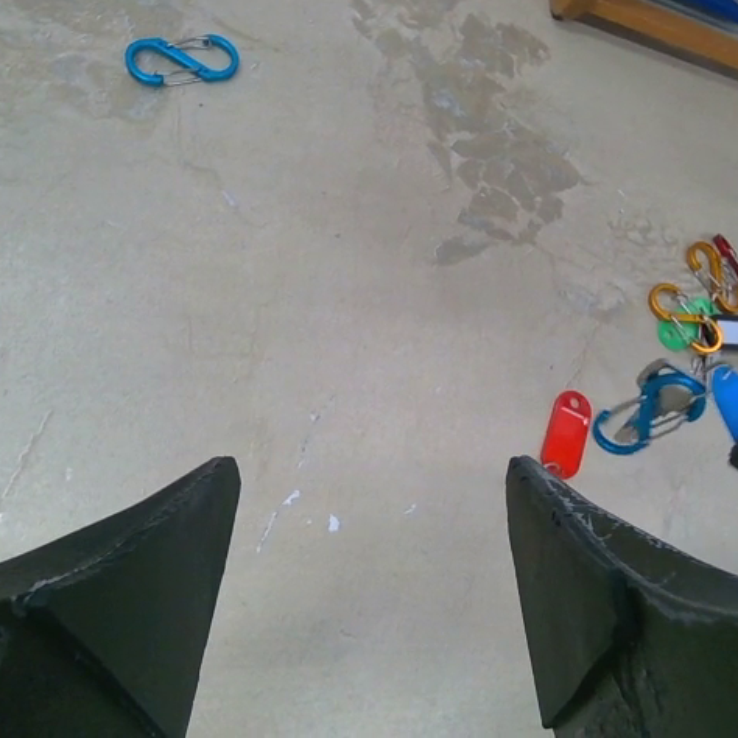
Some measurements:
Q1. wondering how long the blue hook-shaped clip at pixel (198, 72) is
A. 0.112m B. 0.052m C. 0.024m D. 0.011m
A1. B.

Q2. Compute the depth of the red-tagged key at pixel (569, 427) in camera coordinates.
A. 0.085m B. 0.164m C. 0.317m
A2. C.

